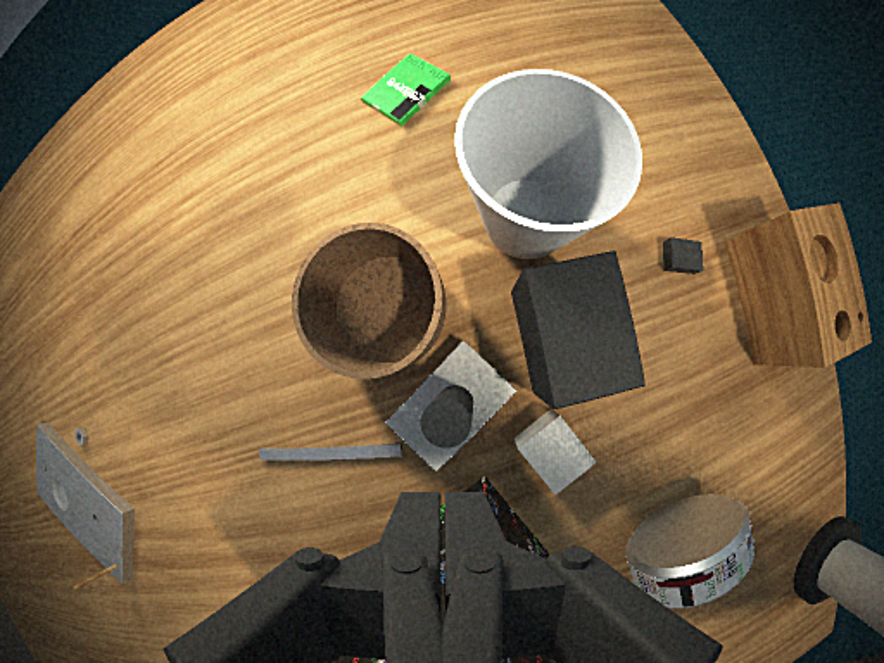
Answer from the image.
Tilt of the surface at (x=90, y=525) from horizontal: 1°
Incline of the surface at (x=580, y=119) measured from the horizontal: 83°
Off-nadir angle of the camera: 6°
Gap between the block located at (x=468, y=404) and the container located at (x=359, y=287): 0.011 m
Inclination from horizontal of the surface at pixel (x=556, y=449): 0°
